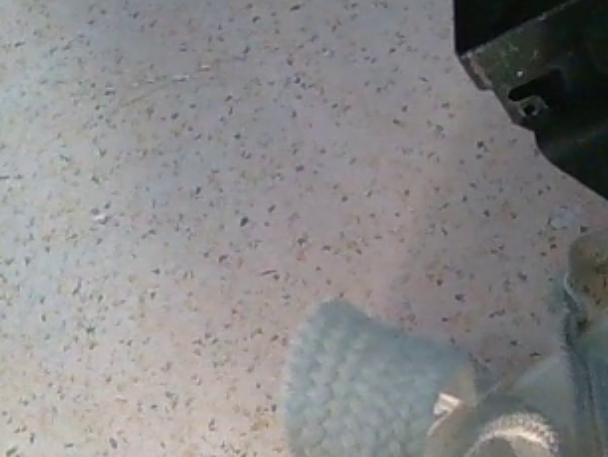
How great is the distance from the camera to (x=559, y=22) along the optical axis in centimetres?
14.2

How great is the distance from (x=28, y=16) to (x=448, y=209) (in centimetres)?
26.1

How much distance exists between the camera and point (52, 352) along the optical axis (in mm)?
312

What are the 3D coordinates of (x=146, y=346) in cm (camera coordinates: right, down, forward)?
(-5.8, 4.4, 29.3)

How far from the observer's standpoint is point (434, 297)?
250mm

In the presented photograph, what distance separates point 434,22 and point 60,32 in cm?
19.5

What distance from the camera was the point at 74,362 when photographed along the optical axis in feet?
1.00

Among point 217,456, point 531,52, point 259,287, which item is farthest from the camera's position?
point 259,287

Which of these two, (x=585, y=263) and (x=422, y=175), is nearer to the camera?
(x=585, y=263)

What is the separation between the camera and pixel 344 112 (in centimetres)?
29.6

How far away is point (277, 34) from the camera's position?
0.33 meters

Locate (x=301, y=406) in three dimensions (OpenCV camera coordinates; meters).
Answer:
(0.000, 0.020, 0.086)

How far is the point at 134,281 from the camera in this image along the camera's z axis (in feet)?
1.01

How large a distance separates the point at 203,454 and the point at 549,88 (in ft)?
0.55

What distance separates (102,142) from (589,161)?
233 mm

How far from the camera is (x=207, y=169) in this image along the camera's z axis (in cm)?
31.4

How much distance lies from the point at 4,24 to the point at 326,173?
0.22 metres

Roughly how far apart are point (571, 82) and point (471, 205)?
0.312ft

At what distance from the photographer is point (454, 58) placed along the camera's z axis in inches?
11.16

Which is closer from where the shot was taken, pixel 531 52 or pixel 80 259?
pixel 531 52

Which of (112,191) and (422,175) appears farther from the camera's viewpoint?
(112,191)

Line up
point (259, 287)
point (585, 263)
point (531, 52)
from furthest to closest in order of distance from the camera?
point (259, 287) > point (585, 263) > point (531, 52)

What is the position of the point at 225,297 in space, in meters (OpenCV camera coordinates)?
(-0.028, 0.025, 0.286)
